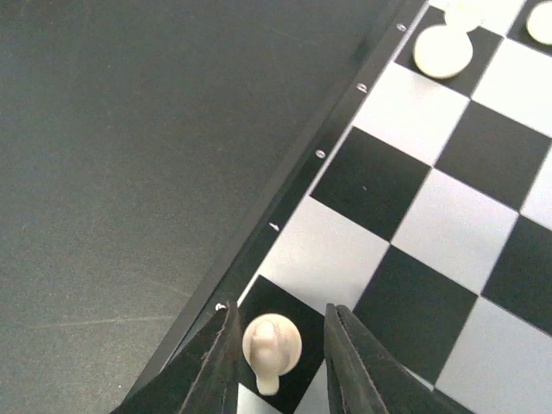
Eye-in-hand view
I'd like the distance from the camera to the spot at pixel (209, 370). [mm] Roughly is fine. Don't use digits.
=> Sixty-four millimetres.
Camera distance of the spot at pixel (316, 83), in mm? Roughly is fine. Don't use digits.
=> One hundred forty-six millimetres.
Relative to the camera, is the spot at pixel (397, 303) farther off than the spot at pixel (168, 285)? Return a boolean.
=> False
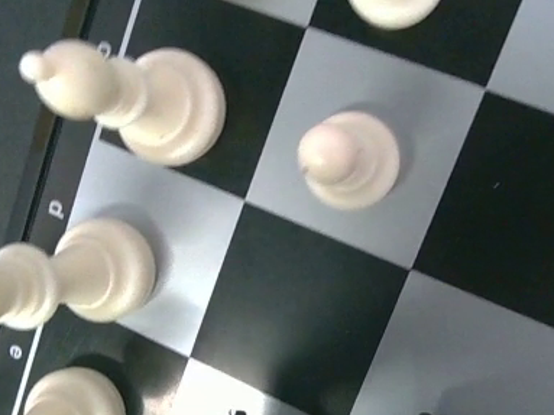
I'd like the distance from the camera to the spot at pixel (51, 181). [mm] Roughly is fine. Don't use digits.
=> One hundred fourteen millimetres.
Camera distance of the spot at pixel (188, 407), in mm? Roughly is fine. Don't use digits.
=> One hundred six millimetres.
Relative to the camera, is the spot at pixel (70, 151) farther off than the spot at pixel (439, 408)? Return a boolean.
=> True
